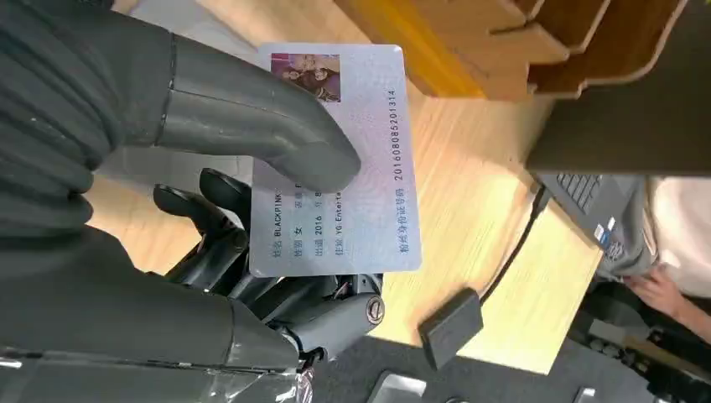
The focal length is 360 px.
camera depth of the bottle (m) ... Not in view
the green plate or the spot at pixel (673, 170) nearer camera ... Not found
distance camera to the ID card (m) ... 0.130
